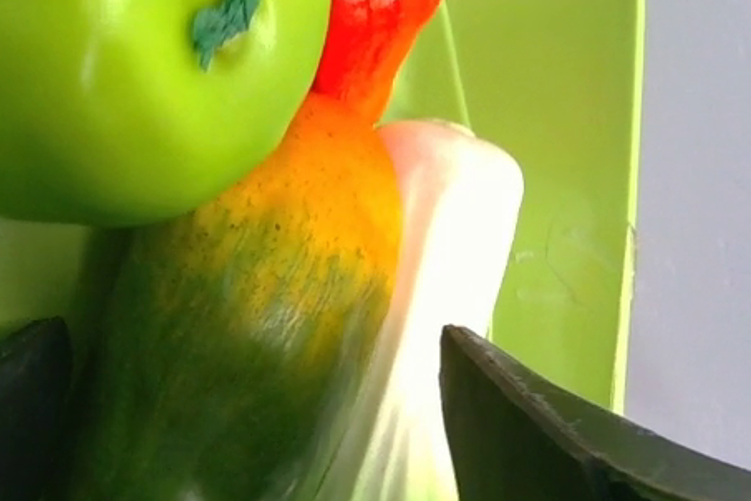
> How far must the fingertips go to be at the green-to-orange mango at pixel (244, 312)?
around 1.0 in
